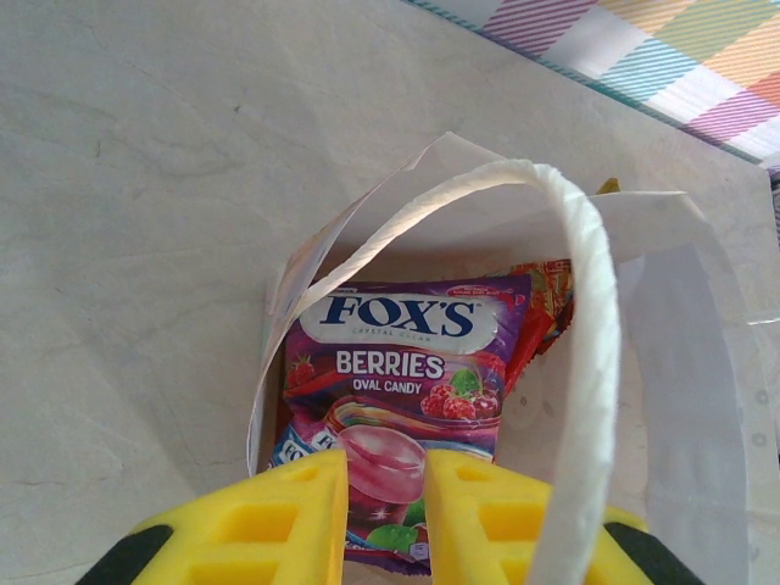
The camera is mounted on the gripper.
Exchanging the red packet at 545,291 with the purple candy packet at 402,367, does the purple candy packet at 402,367 travel toward the image's right or left side?
[A] left [B] right
[B] right
Which half of the photo should I crop off to keep the red packet at 545,291, right or left?
[A] left [B] right
[A] left
